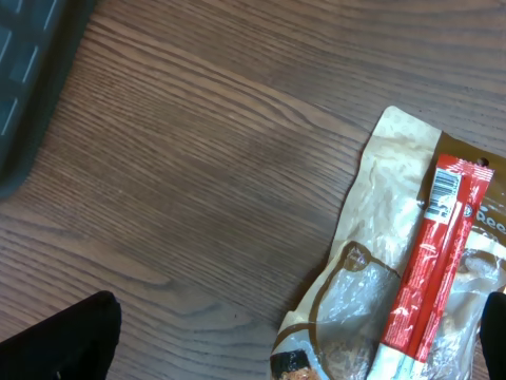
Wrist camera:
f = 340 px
Q1. To grab the red stick-shaped packet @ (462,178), do I steer left or right?
A1. right

Q2. Quick one: depth of the red stick-shaped packet? Give it in cm.
A2. roughly 21.2 centimeters

